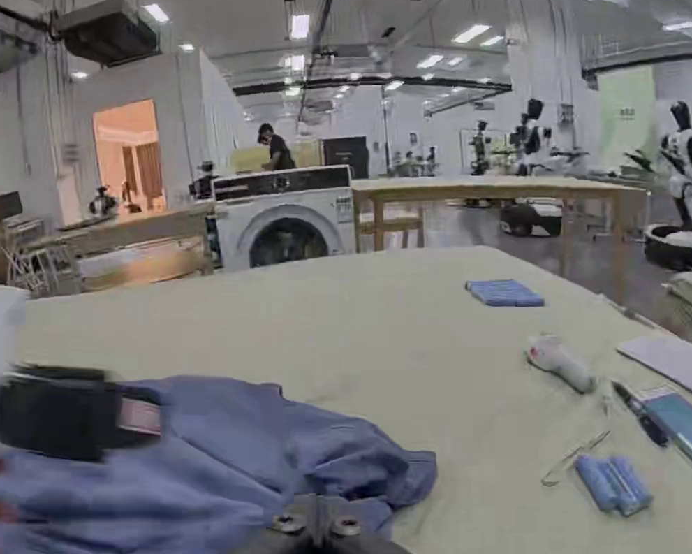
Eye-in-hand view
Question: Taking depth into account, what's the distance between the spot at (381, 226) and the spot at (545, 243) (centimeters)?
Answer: 281.6cm

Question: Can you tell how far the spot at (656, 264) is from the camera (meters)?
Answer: 3.033m

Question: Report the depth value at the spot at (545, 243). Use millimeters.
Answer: 3847mm

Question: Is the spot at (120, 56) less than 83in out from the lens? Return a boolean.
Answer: false

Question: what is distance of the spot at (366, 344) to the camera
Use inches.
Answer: 24.1in

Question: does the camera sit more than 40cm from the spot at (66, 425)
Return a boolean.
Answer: false

